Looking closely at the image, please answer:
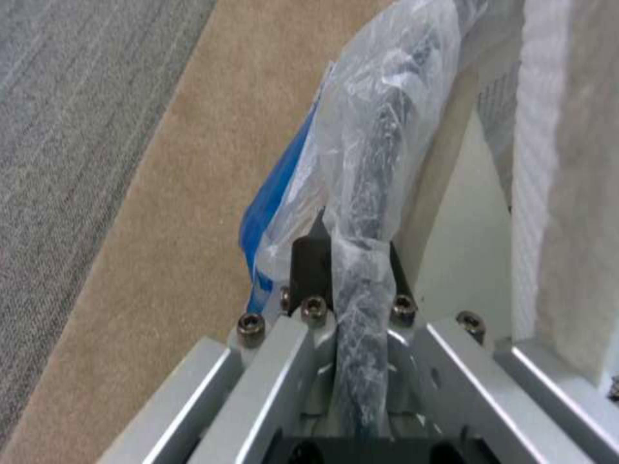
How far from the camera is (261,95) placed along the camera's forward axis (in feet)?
1.788

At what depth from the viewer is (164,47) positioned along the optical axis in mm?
570

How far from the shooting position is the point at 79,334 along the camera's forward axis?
0.387 meters

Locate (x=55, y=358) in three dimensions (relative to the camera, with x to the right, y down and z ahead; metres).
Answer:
(-0.309, 0.112, 0.375)

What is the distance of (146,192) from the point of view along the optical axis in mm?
461

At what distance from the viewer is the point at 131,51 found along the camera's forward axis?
0.560 metres

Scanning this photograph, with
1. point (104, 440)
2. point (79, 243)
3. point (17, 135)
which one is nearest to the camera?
point (104, 440)

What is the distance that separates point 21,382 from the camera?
0.369 metres

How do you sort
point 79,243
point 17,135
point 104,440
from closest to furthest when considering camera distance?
point 104,440, point 79,243, point 17,135

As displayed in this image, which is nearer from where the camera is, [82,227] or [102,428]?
[102,428]

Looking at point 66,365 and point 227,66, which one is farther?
point 227,66

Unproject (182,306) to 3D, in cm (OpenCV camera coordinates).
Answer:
(-16.8, 7.0, 41.1)

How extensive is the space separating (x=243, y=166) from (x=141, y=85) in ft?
0.723

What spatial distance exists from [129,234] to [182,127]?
0.507 ft

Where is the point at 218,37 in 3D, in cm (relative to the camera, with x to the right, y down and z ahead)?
(-17.2, -27.5, 58.3)

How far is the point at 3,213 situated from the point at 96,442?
28.6 cm

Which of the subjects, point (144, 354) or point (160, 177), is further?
point (160, 177)

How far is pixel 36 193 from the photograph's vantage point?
1.477ft

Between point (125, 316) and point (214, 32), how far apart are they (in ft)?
1.352

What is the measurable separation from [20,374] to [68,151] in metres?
0.247

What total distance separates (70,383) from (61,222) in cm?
17.5

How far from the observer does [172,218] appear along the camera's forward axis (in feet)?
1.482

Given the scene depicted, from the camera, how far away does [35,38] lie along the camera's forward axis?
21.52 inches
